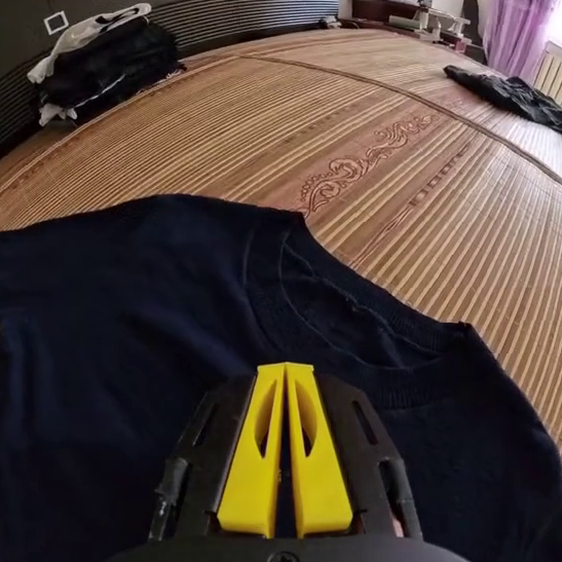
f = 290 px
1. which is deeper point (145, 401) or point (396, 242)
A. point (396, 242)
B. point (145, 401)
A. point (396, 242)
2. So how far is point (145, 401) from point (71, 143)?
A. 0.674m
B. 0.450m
A. 0.674m
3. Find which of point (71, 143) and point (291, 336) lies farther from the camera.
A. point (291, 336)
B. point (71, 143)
B. point (71, 143)
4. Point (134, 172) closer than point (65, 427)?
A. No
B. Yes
A. No
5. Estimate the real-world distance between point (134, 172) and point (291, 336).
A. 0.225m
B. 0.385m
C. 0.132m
B. 0.385m
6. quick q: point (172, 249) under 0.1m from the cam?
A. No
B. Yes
A. No
